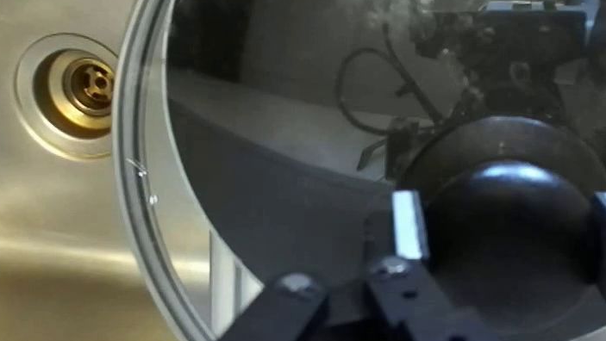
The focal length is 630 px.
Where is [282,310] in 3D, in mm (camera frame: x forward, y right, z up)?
(112, -3, -24)

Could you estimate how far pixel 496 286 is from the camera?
15.1cm

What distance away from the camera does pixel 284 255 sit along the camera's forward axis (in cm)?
23.2

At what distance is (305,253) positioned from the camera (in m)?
0.230

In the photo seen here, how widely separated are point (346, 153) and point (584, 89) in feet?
0.265

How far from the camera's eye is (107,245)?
2.165 ft

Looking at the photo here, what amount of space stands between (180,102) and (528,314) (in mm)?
131

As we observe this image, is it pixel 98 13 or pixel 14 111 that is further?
pixel 14 111

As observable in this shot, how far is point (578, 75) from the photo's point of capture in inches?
7.58

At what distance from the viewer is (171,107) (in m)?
0.219

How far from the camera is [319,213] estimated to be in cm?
22.3

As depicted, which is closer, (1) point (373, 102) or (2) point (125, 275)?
(1) point (373, 102)

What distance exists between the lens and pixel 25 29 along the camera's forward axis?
0.594m

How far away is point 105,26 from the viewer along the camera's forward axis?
576mm

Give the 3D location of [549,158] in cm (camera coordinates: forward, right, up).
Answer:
(15.6, 6.3, 0.3)

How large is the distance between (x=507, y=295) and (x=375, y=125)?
78 mm

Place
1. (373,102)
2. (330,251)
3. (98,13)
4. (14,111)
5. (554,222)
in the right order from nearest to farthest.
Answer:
(554,222) < (373,102) < (330,251) < (98,13) < (14,111)

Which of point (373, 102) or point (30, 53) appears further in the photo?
point (30, 53)

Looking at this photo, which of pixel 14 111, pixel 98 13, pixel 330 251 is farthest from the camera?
pixel 14 111

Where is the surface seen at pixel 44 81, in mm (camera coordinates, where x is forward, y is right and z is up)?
(626, -237, 83)

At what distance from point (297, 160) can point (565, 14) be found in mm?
100

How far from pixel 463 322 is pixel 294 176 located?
0.420 ft

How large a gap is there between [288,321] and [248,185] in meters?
0.120
